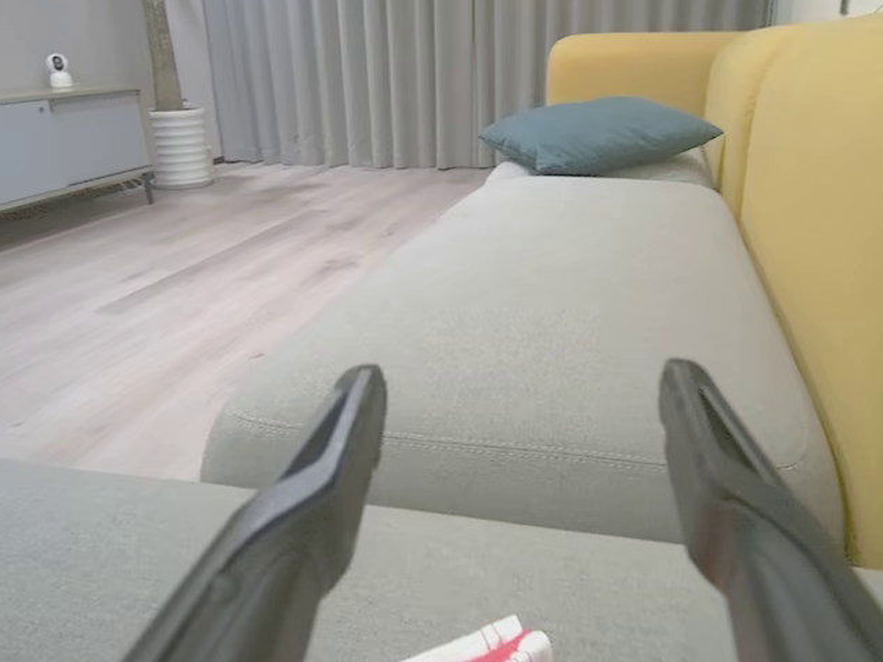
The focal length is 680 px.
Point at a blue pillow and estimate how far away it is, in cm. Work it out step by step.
Position in the image: (575, 138)
Endpoints: (498, 150), (706, 121)
Size in the image = sqrt((706 - 498)^2 + (150 - 121)^2) = 210 px
Real size ≈ 50.5 cm
Depth = focal length * real size / size in the image = 680 * 50.5 / 210 = 163.5 cm
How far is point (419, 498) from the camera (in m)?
0.557
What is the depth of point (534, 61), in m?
3.446
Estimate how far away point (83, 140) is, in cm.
254.6
